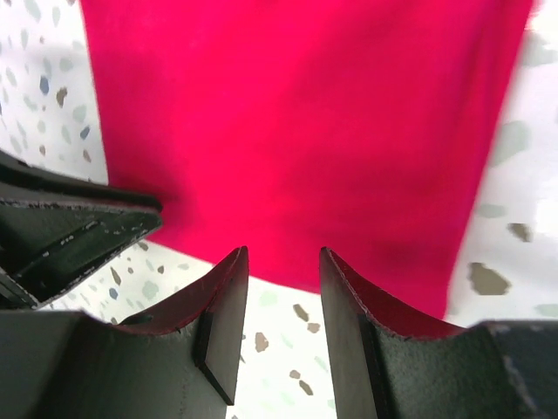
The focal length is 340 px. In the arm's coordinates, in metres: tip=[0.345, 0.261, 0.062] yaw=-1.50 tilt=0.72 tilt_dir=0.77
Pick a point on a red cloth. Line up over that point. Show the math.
Red cloth: at (291, 128)
Going straight down, the gripper lands at: (326, 221)
Gap right in the picture ≈ -0.021 m
Gap up in the picture ≈ 0.050 m
Picture right, in the arm's axes = (cos(yaw), sin(yaw)) = (cos(-1.50), sin(-1.50)) = (0.071, -0.997)
Picture up, in the arm's axes = (-sin(yaw), cos(yaw)) = (0.997, 0.071)
Move = gap right · picture right + gap up · picture up = -0.021 · (0.071, -0.997) + 0.050 · (0.997, 0.071) = (0.048, 0.024) m
Target = tip + move = (0.345, 0.261) + (0.048, 0.024) = (0.393, 0.285) m
Length of the move = √(0.048² + 0.024²) = 0.054 m
Already lined up (within 0.02 m)? 0.054 ≥ 0.02, so no
